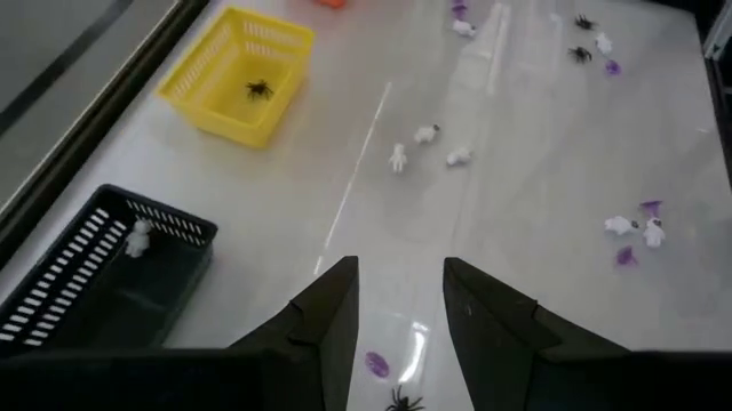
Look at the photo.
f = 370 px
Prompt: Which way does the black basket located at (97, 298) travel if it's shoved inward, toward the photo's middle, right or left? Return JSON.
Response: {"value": "right"}

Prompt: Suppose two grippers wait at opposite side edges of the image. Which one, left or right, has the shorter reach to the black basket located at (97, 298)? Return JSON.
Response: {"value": "left"}

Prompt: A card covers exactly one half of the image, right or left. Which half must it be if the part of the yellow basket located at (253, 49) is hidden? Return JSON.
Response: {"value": "left"}

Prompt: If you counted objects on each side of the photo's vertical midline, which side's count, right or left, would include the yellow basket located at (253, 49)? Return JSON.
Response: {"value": "left"}

